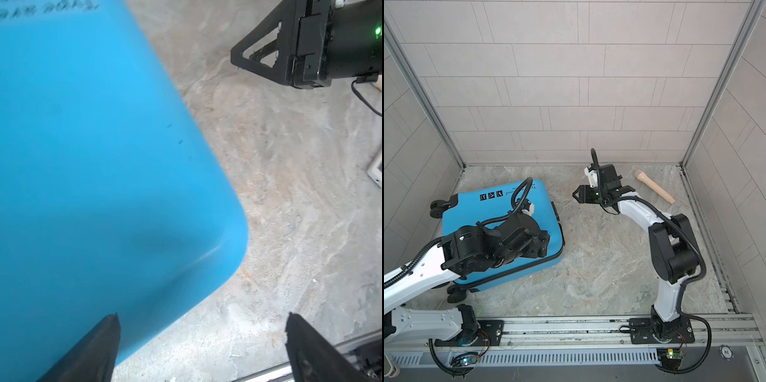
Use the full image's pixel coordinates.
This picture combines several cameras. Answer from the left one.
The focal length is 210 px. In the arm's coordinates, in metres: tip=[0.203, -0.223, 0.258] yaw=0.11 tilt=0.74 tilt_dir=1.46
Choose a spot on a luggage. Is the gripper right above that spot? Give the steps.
Luggage: at (39, 165)
Spot straight below the gripper: (186, 303)
Gap right in the image ≈ -0.086 m
Gap up in the image ≈ 0.073 m
Image right, in the arm's axes = (cos(yaw), sin(yaw)) = (cos(0.11), sin(0.11)) = (0.994, 0.110)
Image up, in the arm's axes = (-sin(yaw), cos(yaw)) = (-0.110, 0.994)
Move = gap right · image right + gap up · image up = -0.086 · (0.994, 0.110) + 0.073 · (-0.110, 0.994) = (-0.094, 0.063) m
New position = tip + move = (0.203, -0.223) + (-0.094, 0.063) = (0.109, -0.160) m
Distance to move = √((-0.094)² + 0.063²) = 0.113 m
Lined up (within 0.02 m)? 0.113 ≥ 0.02, so no
